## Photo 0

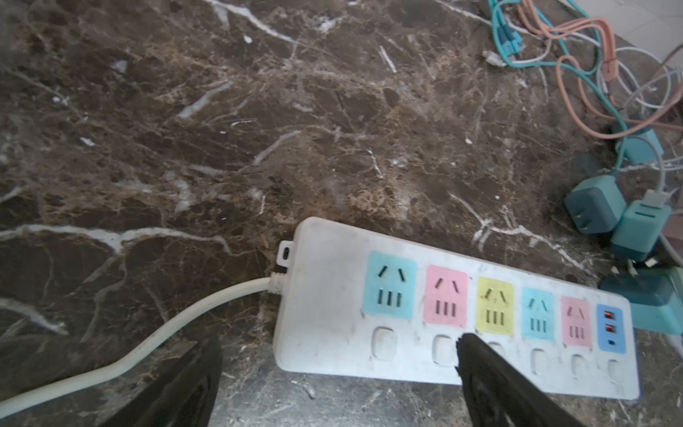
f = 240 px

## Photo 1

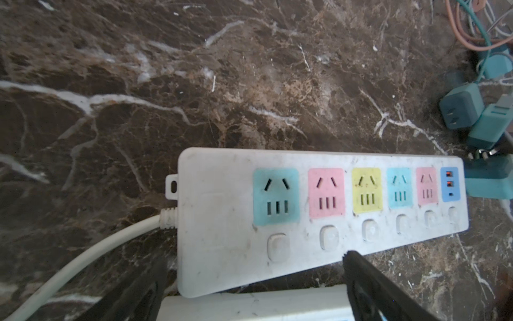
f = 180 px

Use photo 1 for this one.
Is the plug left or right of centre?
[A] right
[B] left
A
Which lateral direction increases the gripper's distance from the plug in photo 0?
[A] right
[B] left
B
